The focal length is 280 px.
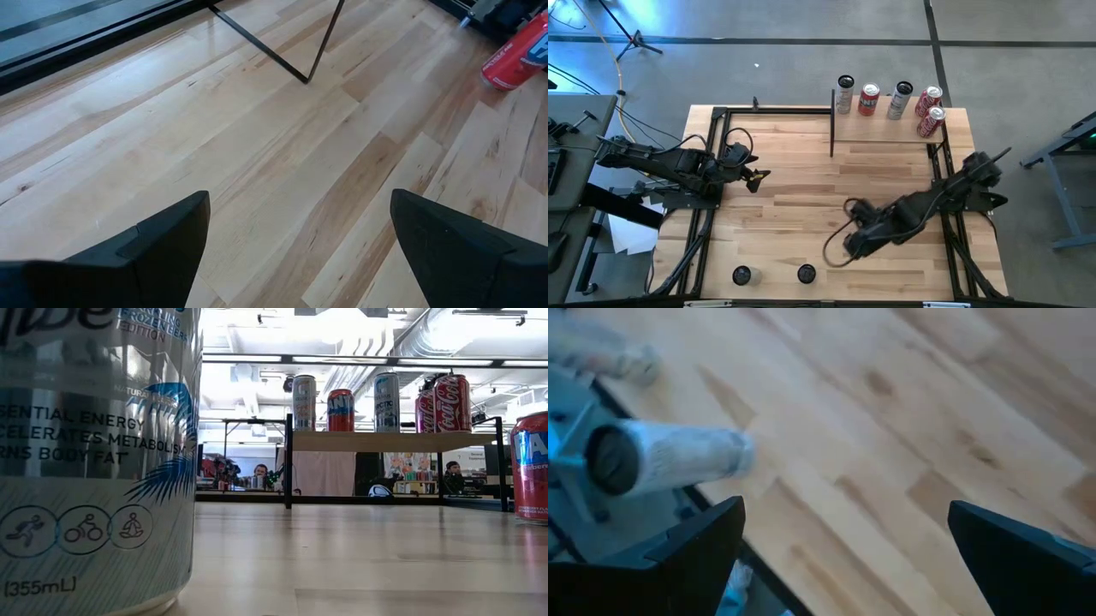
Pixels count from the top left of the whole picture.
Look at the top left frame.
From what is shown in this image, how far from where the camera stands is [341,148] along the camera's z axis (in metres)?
0.34

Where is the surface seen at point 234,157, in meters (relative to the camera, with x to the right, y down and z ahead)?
(-0.046, 0.000, 0.308)

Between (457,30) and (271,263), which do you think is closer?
(271,263)

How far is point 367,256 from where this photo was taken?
0.28m

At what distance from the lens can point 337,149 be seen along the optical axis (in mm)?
341

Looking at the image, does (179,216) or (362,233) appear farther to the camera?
(362,233)

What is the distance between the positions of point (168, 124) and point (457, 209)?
1.164 ft

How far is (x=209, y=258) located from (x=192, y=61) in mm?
252

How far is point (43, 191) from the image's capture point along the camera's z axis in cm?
25.3

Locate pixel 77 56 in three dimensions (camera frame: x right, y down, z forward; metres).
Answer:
(-0.239, -0.122, 0.331)

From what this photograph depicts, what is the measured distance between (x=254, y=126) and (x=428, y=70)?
32.3 centimetres

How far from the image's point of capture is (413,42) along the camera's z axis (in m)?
0.49

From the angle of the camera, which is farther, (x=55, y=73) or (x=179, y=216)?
(x=55, y=73)

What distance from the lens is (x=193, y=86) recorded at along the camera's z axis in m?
0.34

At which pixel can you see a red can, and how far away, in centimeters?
[518,59], 42.7 centimeters

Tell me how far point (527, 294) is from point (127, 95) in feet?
1.18

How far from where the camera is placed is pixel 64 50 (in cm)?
32.4

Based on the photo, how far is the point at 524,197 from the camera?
1.180ft
